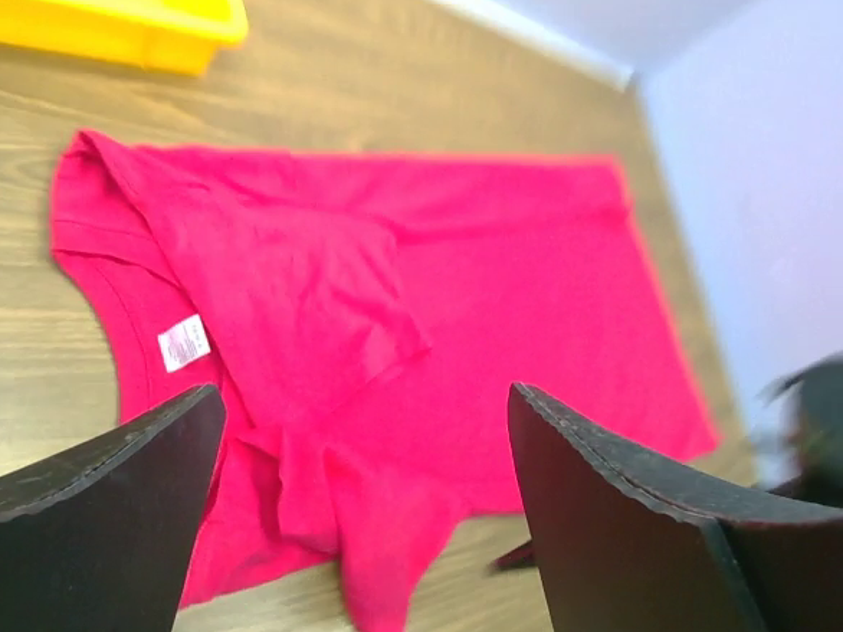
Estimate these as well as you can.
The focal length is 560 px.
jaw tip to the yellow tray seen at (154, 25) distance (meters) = 0.330
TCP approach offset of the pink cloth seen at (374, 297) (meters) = 0.224
